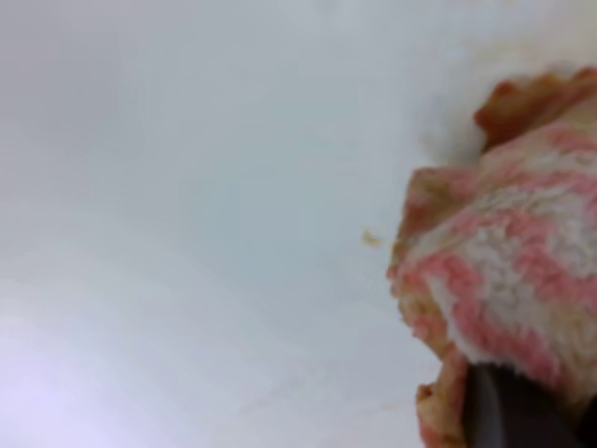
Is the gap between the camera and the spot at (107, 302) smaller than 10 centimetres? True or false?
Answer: False.
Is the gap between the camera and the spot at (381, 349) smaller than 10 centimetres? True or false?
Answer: False.
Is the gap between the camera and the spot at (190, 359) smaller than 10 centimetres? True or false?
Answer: False.
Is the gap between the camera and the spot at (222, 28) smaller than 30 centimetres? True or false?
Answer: True.
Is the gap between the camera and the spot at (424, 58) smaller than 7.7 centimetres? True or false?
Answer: False.
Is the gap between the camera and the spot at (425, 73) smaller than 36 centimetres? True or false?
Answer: True.
